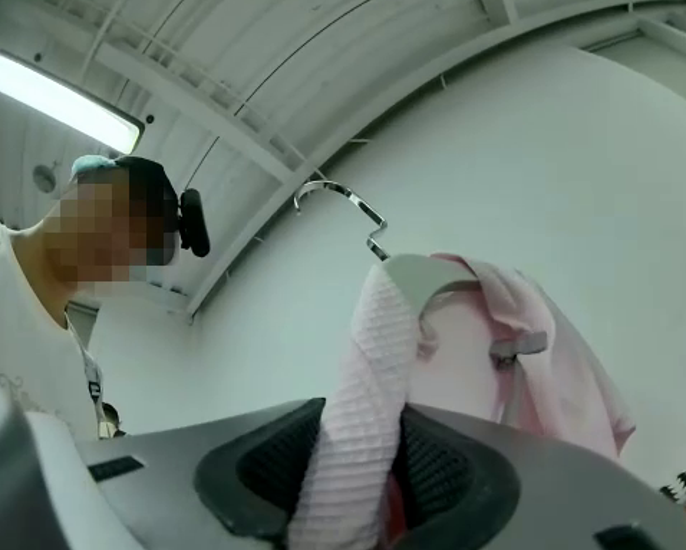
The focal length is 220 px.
Input: What's the camera's distance to the surface at (326,227) in centimeters? Roughly is fine.
Output: 124 cm.
Input: What's the camera's distance to the surface at (207,335) in centimeters? Roughly is fine.
Output: 172 cm.
Input: What's the camera's distance to the surface at (358,276) in centimeters? Roughly is fine.
Output: 95 cm.
Input: What's the camera's distance to the surface at (263,346) in centimeters? Roughly is fine.
Output: 118 cm.
Input: What's the camera's distance to the surface at (477,141) in centimeters? Roughly is fine.
Output: 78 cm.
Input: What's the camera's distance to the surface at (349,229) in centimeters? Roughly is fine.
Output: 111 cm.
